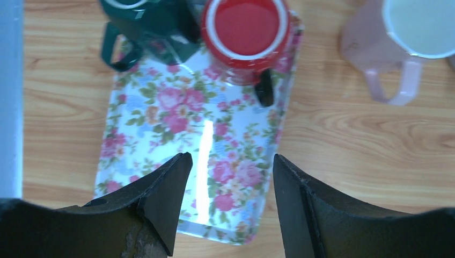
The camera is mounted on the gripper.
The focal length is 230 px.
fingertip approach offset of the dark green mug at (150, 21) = 11.6 cm
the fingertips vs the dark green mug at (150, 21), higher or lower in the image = lower
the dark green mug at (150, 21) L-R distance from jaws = left 6.8 cm
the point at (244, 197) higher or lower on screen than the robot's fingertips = lower
